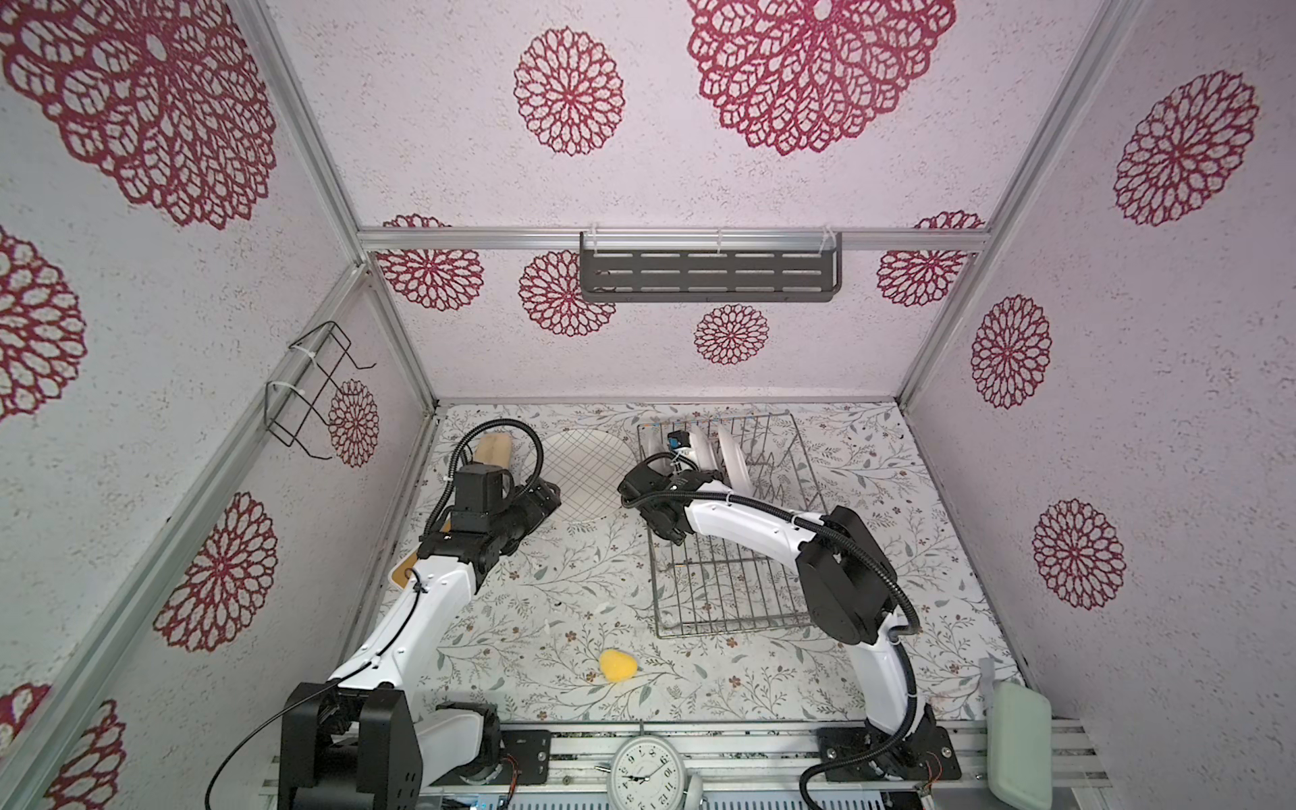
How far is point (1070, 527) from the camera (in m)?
0.811
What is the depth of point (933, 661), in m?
0.854
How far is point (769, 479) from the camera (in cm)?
106.5
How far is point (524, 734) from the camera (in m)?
0.773
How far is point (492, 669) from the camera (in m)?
0.840
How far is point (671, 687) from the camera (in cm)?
82.7
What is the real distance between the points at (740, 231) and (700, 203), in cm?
9.3
